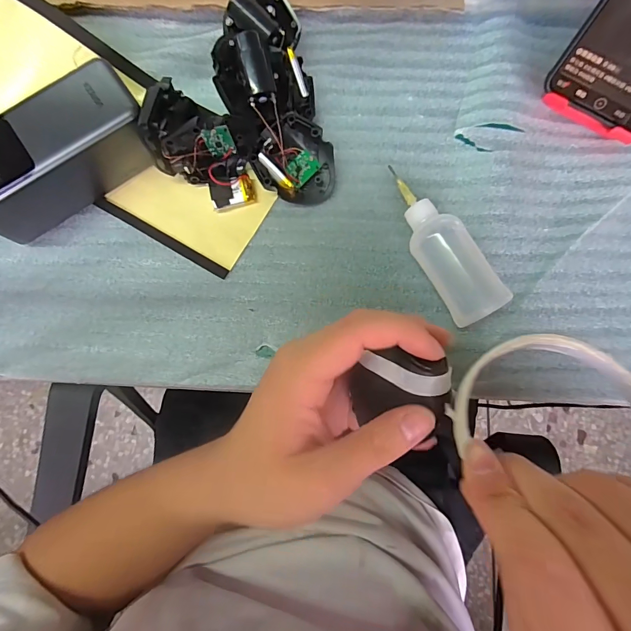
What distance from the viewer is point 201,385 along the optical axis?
0.257 metres

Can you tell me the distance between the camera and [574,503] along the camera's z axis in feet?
0.413

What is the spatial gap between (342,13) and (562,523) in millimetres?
362

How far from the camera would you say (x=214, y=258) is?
0.866 feet

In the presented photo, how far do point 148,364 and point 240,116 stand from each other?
0.181m

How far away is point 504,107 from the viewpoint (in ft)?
0.889

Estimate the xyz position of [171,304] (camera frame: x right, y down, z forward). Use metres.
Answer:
(-0.102, -0.008, 0.262)

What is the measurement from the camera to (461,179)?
271mm

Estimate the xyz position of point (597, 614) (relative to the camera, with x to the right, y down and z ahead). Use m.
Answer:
(0.078, 0.083, 0.102)

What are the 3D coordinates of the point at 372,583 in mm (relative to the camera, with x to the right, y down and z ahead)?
(46, 215, 297)

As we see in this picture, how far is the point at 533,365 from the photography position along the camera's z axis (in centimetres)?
25.4

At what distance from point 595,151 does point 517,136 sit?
58mm

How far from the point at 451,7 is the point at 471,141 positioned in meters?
0.107

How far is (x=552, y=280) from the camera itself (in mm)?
255

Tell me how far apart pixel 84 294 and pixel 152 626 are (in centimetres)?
21.5

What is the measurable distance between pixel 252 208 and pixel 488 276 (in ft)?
0.556

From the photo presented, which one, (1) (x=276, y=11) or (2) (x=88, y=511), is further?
(1) (x=276, y=11)

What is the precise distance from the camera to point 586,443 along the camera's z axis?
959 millimetres

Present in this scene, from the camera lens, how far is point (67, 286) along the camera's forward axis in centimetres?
26.8
